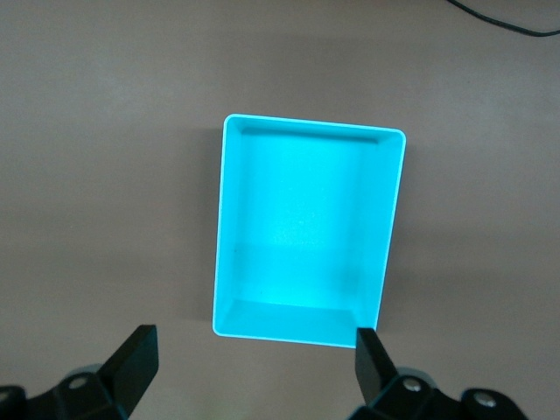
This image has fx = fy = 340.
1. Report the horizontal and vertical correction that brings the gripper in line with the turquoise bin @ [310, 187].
right by 6.0 centimetres, up by 5.3 centimetres
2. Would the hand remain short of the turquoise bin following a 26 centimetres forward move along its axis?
yes
